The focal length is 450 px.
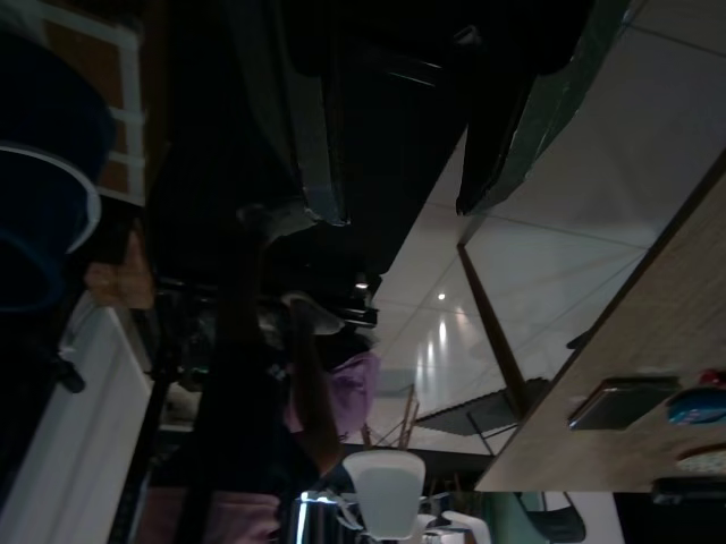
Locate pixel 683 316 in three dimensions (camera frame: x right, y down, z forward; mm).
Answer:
(253, 29, 363)

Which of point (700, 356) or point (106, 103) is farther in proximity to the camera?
point (106, 103)

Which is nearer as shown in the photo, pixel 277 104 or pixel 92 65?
pixel 277 104

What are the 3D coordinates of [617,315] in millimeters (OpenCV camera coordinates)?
(200, 28, 363)

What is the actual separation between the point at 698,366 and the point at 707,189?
0.906 feet

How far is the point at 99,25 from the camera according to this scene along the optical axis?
1.957ft

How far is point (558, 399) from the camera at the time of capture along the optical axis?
0.530m

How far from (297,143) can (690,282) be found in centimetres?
34.3

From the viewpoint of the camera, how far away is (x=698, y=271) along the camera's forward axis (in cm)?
30.9

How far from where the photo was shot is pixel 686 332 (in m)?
0.386

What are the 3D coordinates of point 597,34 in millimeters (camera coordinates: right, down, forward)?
(32, -34, 63)

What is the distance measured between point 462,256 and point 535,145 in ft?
4.337

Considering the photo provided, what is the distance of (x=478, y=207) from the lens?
99mm

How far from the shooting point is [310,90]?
0.067 metres

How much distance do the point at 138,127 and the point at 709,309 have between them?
2.577 feet

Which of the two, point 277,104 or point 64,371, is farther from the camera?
point 64,371

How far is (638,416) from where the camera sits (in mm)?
541

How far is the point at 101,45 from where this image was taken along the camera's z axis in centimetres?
61.9

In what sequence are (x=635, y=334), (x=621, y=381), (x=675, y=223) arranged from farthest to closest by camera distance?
1. (x=621, y=381)
2. (x=635, y=334)
3. (x=675, y=223)

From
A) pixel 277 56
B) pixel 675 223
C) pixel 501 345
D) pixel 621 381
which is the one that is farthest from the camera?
pixel 501 345

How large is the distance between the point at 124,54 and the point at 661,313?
0.715 meters

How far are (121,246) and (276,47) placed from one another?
1169mm

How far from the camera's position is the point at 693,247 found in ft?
0.943
